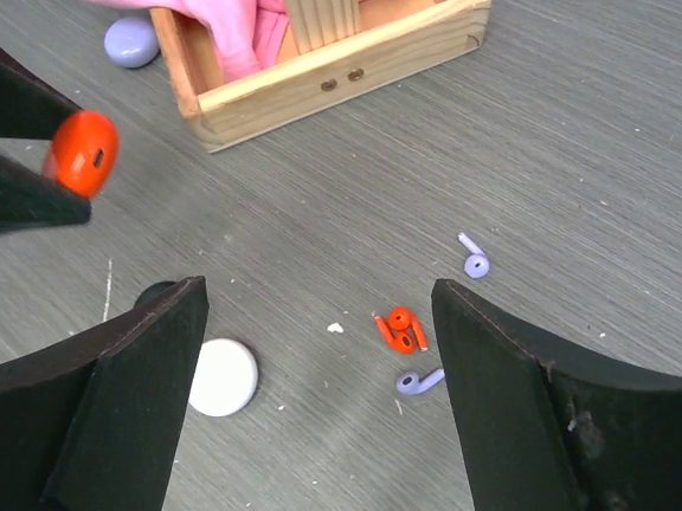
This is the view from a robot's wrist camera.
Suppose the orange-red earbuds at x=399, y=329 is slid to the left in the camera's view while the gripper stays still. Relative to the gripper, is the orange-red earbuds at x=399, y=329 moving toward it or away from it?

toward it

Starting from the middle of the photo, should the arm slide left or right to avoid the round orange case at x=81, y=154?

right

